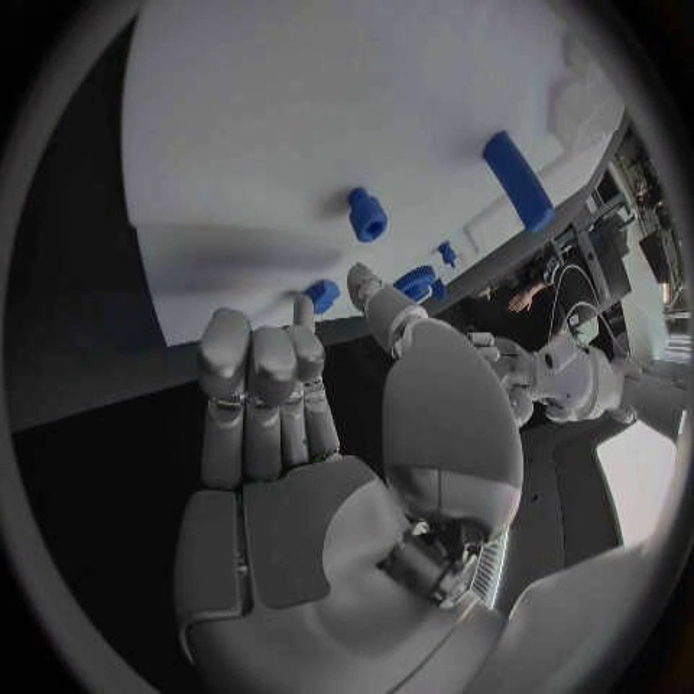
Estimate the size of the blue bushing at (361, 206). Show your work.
Actual span ≈ 1.7 cm
Opposite edges: (353, 190), (376, 236)
Span in pixels = √((376 − 353)² + (236 − 190)²) = 51 px
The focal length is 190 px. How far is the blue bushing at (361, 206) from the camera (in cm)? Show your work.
Distance from the camera = focal length × actual span / span in pixels = 190 × 1.7 / 51 = 6.3 cm
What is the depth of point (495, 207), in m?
0.125
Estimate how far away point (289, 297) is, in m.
0.147
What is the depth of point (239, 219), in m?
0.058
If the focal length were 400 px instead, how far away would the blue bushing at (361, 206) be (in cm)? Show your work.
Distance from the camera = focal length × actual span / span in pixels = 400 × 1.7 / 51 = 13.3 cm
